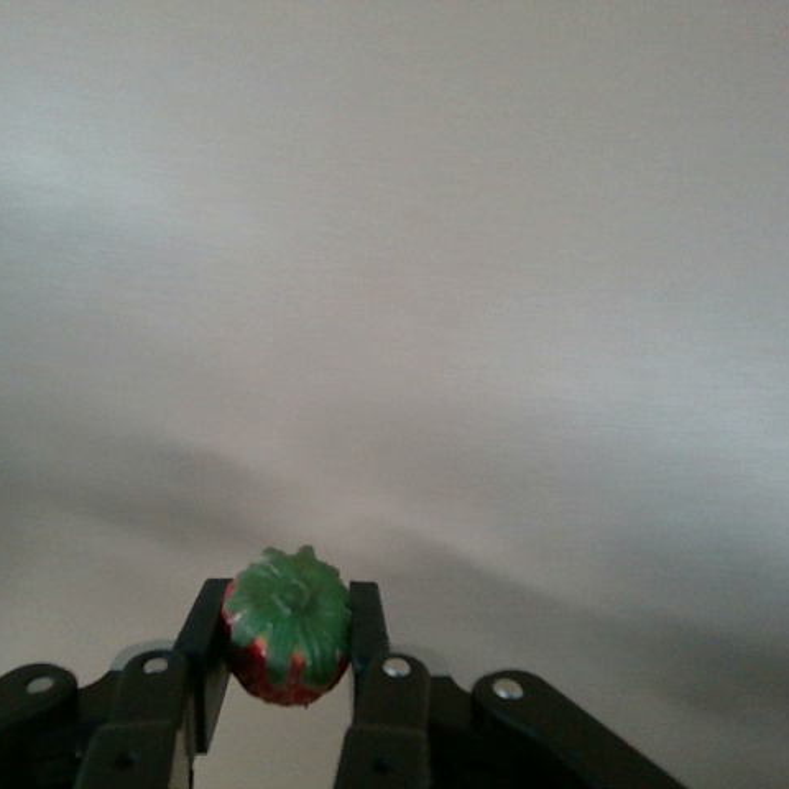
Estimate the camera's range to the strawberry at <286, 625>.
It's about 13.1 centimetres away.
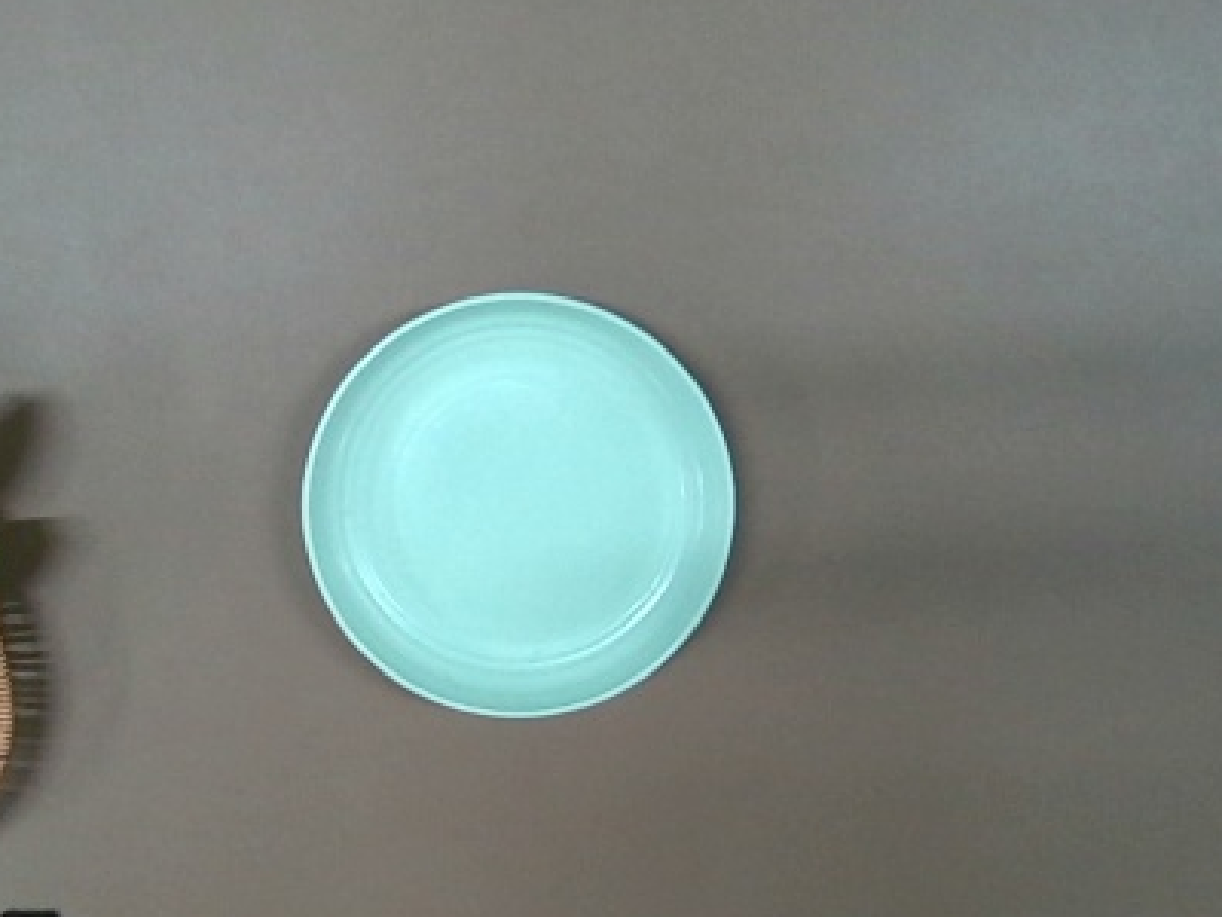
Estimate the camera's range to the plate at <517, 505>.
It's about 56.4 centimetres away.
